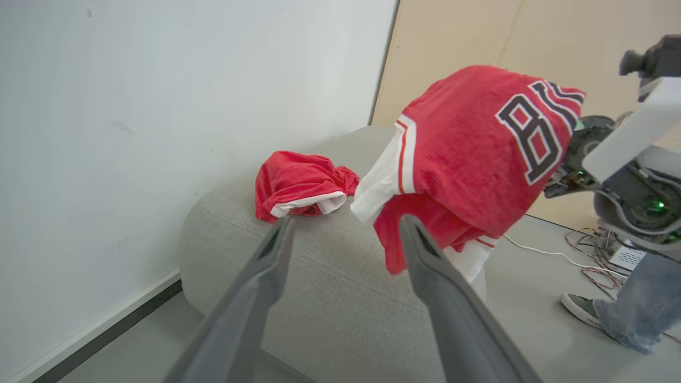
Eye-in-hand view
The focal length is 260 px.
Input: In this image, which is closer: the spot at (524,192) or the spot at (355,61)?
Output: The closer one is the spot at (524,192).
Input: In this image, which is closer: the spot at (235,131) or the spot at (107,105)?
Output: The closer one is the spot at (107,105).
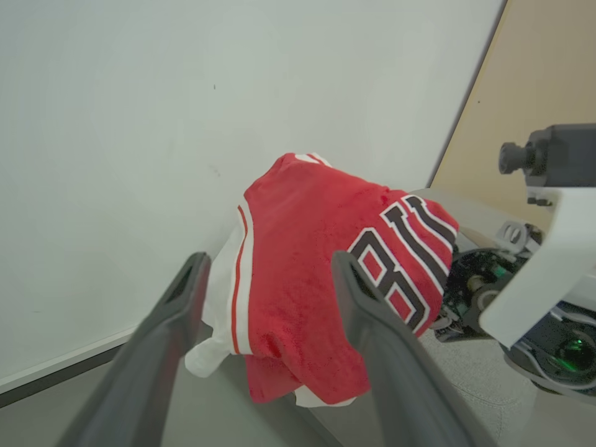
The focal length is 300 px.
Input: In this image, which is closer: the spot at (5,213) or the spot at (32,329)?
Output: The closer one is the spot at (5,213).
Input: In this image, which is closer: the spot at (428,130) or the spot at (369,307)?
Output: The closer one is the spot at (369,307).
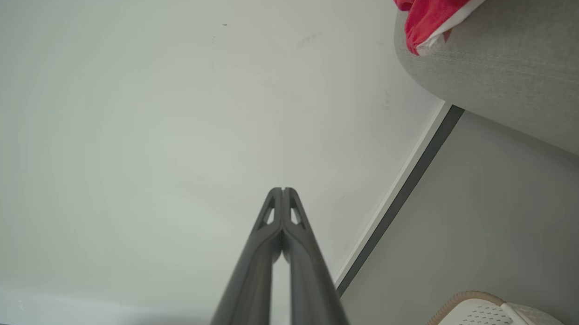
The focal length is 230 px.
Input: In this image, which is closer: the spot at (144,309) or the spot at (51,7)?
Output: The closer one is the spot at (51,7).
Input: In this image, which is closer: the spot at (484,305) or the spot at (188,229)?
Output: The closer one is the spot at (484,305).
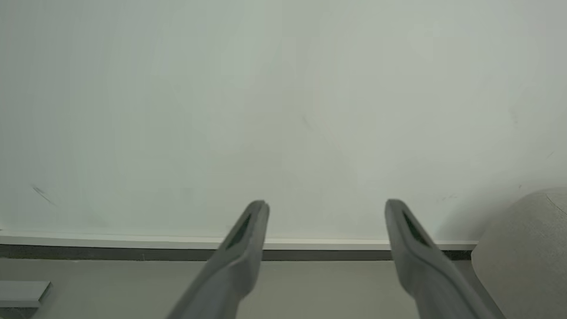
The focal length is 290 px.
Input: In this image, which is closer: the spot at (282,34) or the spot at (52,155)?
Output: The closer one is the spot at (282,34).
